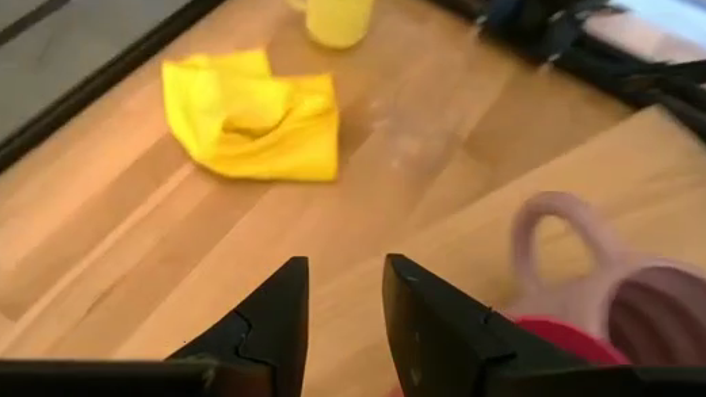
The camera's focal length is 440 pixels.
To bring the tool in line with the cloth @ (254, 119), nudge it left.
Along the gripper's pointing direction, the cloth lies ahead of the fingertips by 0.400 m.
